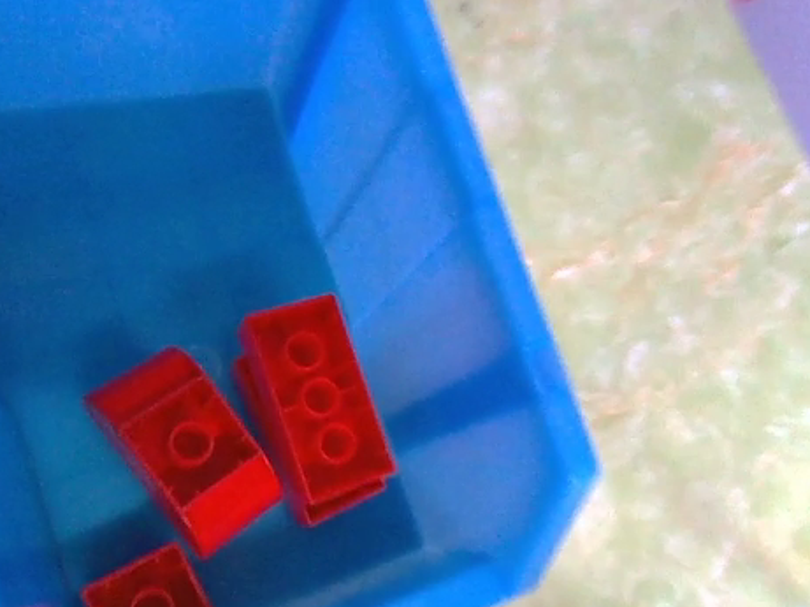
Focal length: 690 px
Query: To get the blue plastic tray at [99, 171] to the red lego at [176, 430], which way does it have to go in the frame: down or up?
Result: down
Query: Does the red lego at [176, 430] have a width larger than 0.02 m? Return a boolean.
Result: true
Query: If the blue plastic tray at [99, 171] were slid to the small red plastic brick at [153, 597], which way would it move in the image, down or up?
Result: down
